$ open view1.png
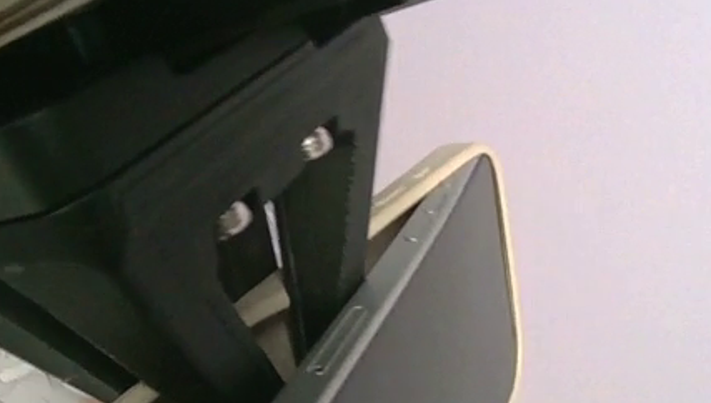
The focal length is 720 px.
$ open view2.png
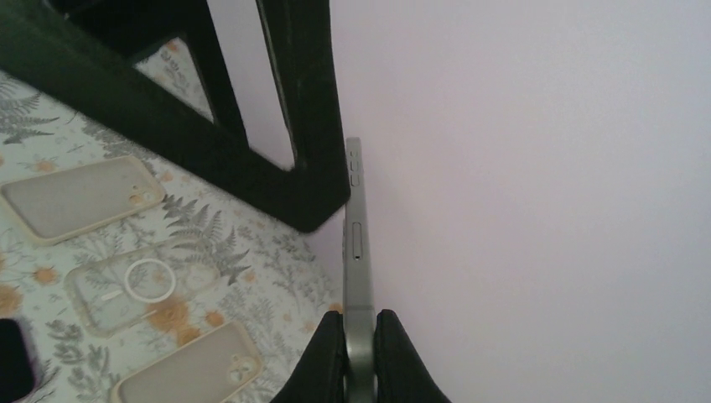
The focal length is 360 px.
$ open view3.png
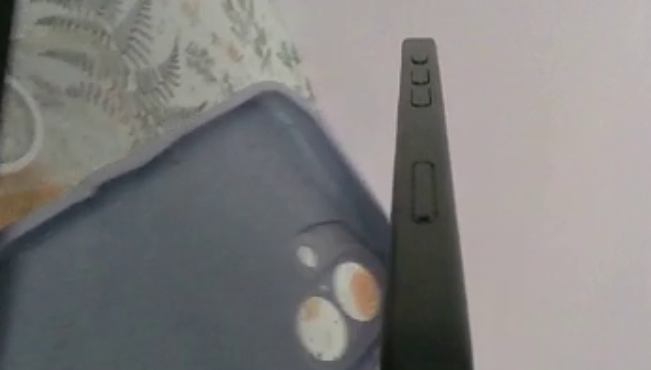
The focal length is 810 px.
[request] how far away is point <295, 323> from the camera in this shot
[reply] 7.8 inches
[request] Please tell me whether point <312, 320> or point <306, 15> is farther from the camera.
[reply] Point <306, 15>
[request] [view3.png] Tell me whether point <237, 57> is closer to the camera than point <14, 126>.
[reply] No
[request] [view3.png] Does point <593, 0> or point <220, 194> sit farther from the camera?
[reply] Point <593, 0>
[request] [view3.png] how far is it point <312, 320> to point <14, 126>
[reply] 10.1 inches
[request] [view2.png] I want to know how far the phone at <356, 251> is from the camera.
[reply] 4.3 inches
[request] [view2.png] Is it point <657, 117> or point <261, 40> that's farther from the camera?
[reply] Point <261, 40>
